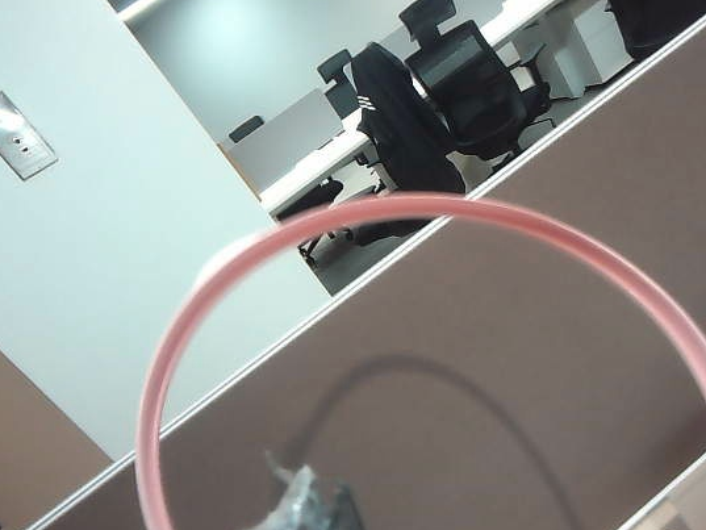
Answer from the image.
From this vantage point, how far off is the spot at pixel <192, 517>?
I'd say 411 millimeters.
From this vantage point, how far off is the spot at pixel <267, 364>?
I'd say 404 millimeters.
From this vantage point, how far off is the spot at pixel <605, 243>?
I'd say 444 millimeters.
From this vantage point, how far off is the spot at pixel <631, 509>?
I'd say 507 millimeters.
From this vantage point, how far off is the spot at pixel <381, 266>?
I'd say 413 millimeters.
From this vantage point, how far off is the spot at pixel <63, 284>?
I'd say 1582 millimeters.
